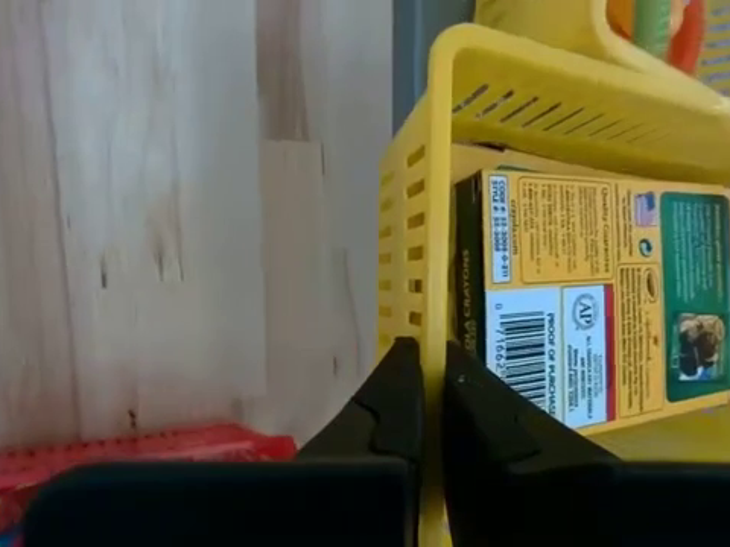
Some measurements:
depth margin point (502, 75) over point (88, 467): 0.07 m.
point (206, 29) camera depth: 0.26 m.
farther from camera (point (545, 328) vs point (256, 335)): Point (256, 335).
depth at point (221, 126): 0.27 m.
